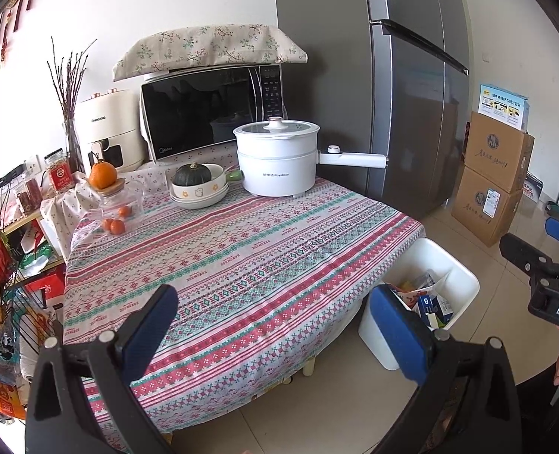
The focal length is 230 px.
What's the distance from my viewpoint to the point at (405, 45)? 434 millimetres, roughly.
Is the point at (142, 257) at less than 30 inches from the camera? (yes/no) yes
